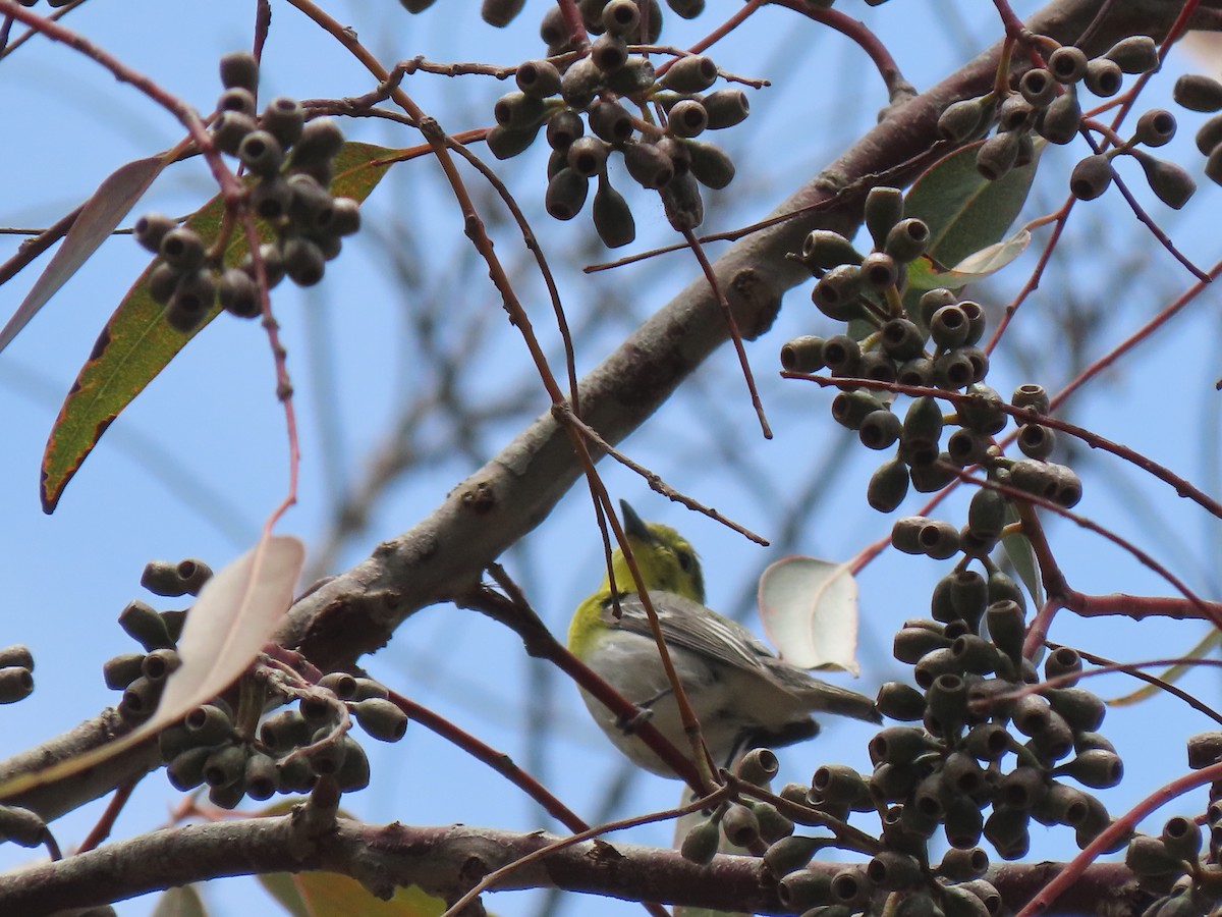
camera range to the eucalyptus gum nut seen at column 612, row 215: 48.8 cm.
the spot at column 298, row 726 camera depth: 45.9 cm.
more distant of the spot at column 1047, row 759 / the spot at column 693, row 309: The spot at column 693, row 309.
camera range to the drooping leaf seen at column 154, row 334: 52.9 cm.
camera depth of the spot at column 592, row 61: 46.9 cm.
